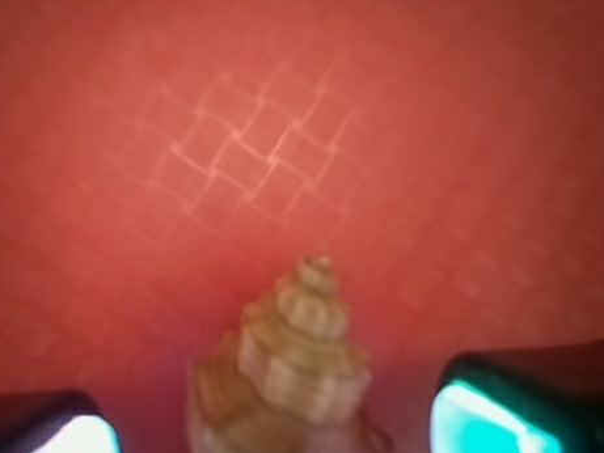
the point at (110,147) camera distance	91 millimeters
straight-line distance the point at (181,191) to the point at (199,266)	16 millimeters
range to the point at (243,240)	92 millimeters
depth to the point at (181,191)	92 millimeters
